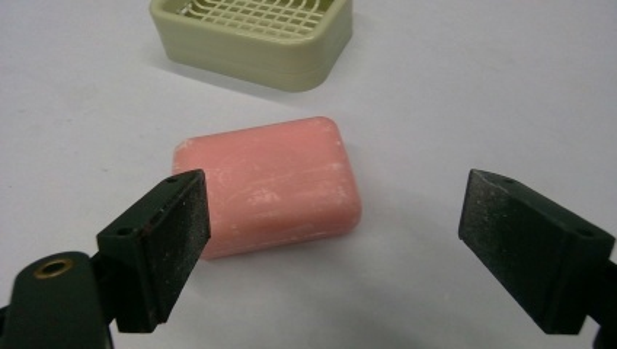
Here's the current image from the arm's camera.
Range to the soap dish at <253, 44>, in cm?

18.1 cm

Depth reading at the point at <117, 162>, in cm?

17.5 cm

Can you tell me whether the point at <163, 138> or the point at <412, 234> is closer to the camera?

The point at <412, 234>

